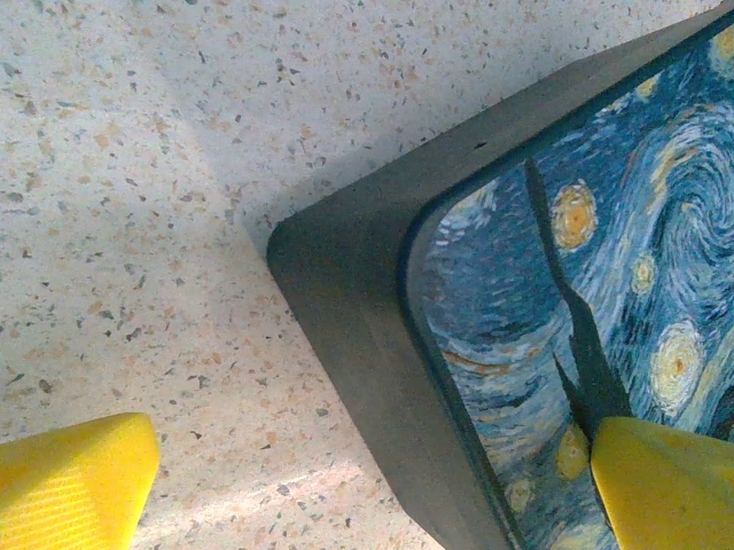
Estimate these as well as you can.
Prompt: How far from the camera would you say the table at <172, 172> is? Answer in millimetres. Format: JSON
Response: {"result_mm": 117}

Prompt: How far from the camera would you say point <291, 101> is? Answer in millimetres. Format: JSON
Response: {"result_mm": 131}

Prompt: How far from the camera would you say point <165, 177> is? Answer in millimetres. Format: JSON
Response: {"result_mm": 116}

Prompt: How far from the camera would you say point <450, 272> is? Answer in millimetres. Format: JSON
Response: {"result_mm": 69}

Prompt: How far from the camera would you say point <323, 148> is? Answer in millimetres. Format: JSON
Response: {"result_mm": 137}

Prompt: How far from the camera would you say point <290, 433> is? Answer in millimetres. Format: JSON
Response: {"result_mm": 140}

